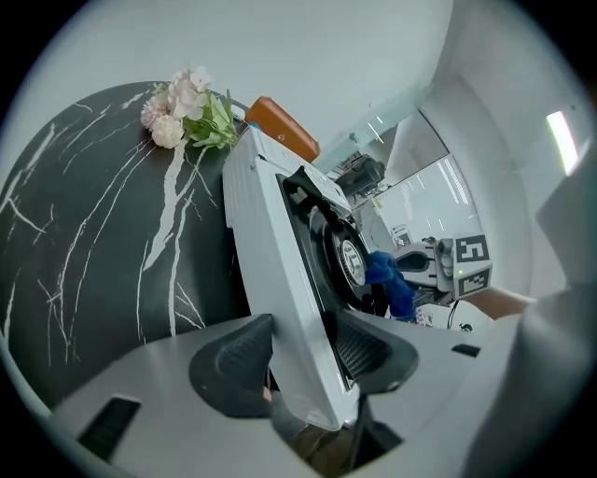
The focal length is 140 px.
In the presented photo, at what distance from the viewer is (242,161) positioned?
14.3 centimetres

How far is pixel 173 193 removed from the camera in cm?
12.3

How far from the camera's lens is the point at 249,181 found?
0.413ft

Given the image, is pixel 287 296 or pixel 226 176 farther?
pixel 226 176

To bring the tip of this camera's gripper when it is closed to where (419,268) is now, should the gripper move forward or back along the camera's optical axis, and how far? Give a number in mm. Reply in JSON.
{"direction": "forward", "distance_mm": 113}

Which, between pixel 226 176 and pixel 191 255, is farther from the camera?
pixel 226 176

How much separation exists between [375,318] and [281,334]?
0.07 metres

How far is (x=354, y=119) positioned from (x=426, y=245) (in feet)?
5.88

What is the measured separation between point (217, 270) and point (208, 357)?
0.366 feet

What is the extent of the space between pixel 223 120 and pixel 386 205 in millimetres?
2436

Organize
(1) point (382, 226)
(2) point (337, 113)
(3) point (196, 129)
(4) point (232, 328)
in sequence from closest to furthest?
(4) point (232, 328), (3) point (196, 129), (2) point (337, 113), (1) point (382, 226)

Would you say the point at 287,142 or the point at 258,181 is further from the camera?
the point at 287,142

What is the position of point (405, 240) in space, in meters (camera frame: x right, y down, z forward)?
(1.673, -0.011, 1.933)

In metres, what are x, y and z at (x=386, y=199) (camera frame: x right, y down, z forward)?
(1.397, -0.674, 2.013)

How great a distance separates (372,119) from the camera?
136.0cm

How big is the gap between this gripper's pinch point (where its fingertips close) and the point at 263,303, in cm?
3.7

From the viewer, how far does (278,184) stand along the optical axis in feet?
0.39

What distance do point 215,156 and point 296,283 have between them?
237mm

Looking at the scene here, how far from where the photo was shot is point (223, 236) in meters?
0.15

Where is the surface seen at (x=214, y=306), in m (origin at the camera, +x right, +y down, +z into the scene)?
(-0.082, 0.063, 0.116)

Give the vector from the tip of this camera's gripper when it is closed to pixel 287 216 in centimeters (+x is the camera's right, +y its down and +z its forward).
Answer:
(-1.8, -7.3, 0.0)

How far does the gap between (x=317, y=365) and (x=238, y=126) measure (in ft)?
1.48

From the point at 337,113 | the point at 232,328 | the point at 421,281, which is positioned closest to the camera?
the point at 232,328

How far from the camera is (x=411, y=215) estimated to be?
1.87m

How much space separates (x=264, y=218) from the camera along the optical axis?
107 millimetres

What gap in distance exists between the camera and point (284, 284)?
95mm

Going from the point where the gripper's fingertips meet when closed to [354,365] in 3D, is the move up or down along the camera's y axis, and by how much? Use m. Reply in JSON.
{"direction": "down", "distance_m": 0.021}
